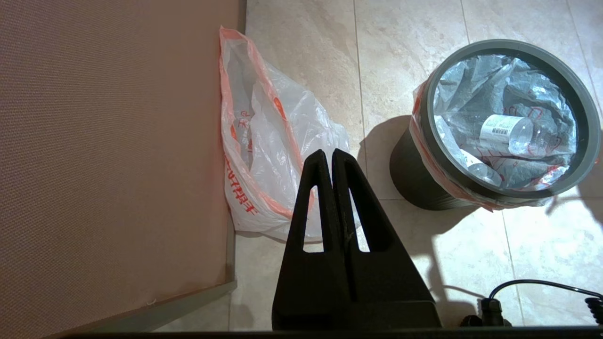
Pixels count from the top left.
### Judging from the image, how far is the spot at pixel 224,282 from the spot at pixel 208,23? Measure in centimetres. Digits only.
43.7

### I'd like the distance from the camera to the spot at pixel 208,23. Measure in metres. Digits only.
0.477

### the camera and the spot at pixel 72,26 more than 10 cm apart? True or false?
true

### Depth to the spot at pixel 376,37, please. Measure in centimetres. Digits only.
87.1

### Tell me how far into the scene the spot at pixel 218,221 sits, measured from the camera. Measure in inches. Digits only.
20.4

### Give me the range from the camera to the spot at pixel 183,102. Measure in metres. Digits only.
0.374

